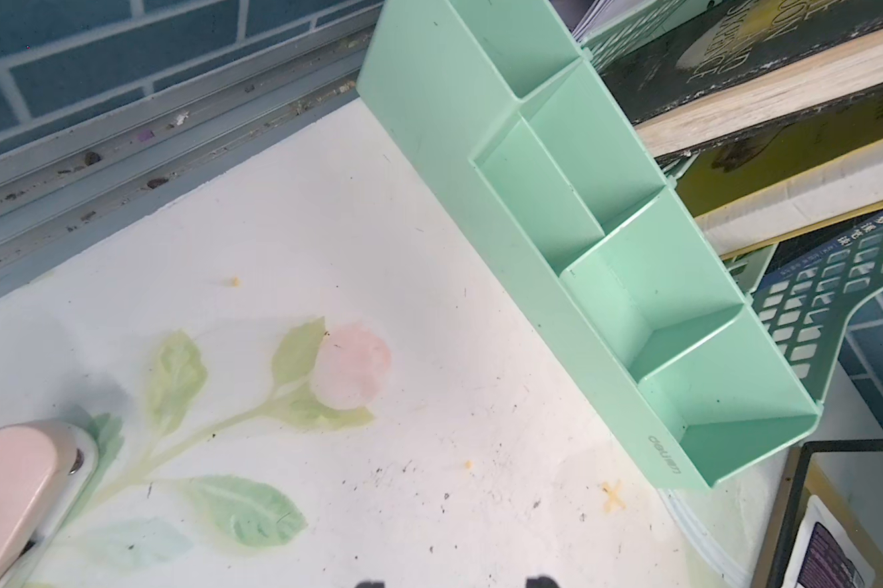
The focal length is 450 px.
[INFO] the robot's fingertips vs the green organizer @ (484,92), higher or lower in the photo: lower
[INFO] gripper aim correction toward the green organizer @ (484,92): 15 mm right, 87 mm up
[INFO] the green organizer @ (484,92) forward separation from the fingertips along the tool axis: 183 mm
